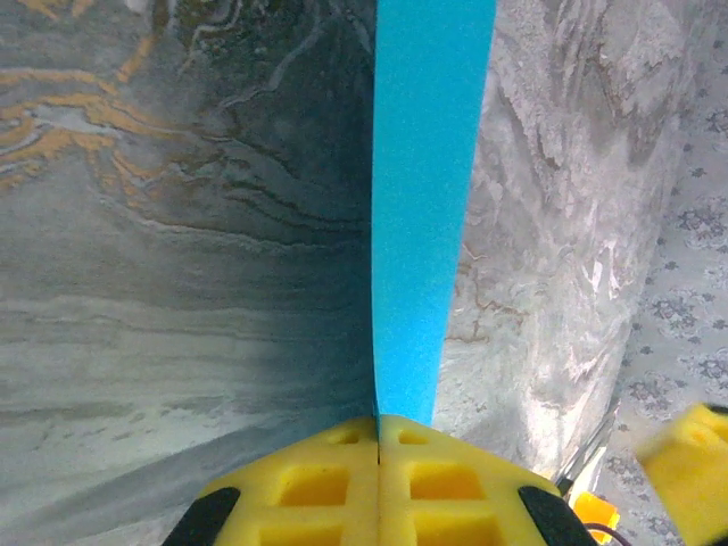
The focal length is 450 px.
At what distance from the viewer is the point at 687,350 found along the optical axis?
0.557 m

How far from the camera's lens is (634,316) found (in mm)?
507

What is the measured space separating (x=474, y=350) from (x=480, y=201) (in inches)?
2.70

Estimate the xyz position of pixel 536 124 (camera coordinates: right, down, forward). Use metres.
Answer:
(0.070, -0.063, 0.186)

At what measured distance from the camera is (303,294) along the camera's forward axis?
0.111 meters

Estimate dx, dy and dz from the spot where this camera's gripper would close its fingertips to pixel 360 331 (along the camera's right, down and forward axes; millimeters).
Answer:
(-4, -18, 40)

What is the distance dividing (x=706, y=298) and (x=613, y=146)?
0.384 metres

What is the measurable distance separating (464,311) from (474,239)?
0.098 feet

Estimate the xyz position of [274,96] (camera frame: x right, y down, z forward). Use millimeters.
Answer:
(-19, -36, 91)

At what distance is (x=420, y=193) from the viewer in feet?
0.394

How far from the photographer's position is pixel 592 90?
22.6 cm

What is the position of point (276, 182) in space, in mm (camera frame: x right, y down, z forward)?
(-20, -20, 97)

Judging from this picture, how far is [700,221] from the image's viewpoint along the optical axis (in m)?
0.535

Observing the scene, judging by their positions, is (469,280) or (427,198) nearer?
(427,198)

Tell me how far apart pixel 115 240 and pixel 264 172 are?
0.032m

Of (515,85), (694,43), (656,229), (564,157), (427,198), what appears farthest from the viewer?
(656,229)

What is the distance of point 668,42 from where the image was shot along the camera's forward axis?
0.314 m

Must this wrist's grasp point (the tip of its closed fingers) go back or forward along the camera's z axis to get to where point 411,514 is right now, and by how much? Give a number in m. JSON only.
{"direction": "back", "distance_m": 0.035}

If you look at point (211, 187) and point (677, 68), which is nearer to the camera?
point (211, 187)

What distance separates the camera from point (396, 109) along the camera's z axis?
0.347 ft

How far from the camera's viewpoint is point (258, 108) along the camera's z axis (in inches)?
3.50

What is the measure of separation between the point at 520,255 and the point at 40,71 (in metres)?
0.190

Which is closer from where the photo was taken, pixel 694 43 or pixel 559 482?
pixel 694 43

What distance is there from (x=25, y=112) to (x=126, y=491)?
0.072 metres

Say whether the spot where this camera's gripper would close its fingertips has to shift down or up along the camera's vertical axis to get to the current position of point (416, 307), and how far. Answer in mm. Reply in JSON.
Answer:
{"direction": "up", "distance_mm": 25}

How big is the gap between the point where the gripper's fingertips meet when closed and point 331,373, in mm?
37

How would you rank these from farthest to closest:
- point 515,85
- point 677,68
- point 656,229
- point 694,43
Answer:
point 656,229 → point 694,43 → point 677,68 → point 515,85
